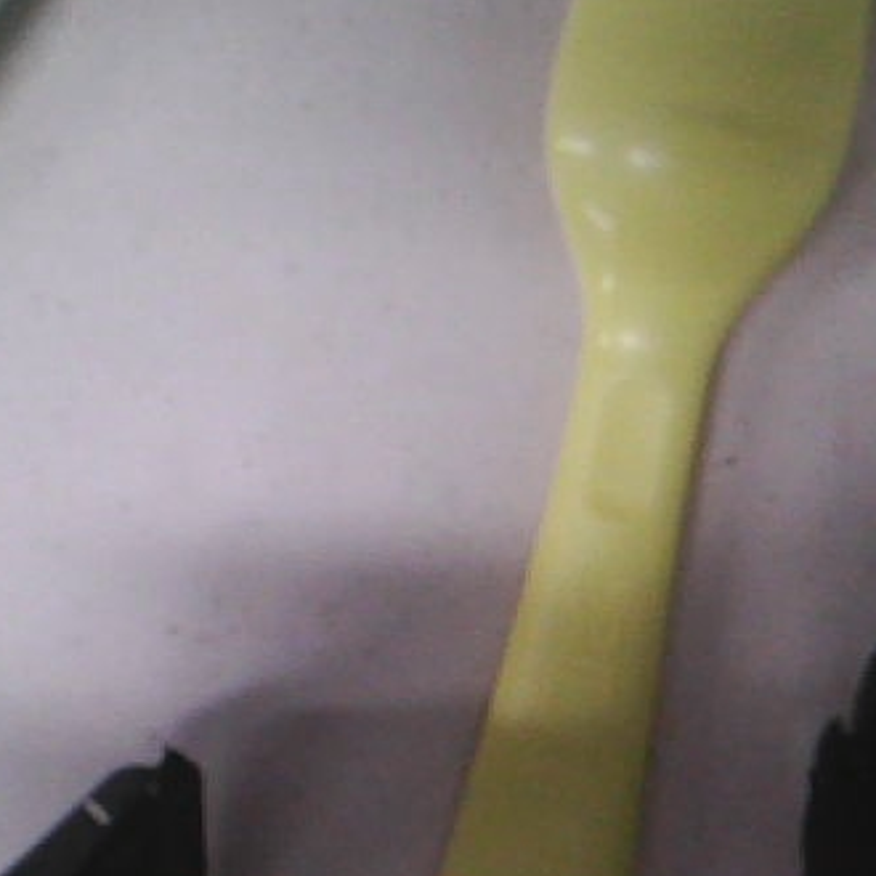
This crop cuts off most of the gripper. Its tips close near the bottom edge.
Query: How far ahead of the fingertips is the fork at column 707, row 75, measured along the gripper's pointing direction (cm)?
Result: 1.8 cm
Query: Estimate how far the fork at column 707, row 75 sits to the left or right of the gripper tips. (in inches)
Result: right by 0.7 in
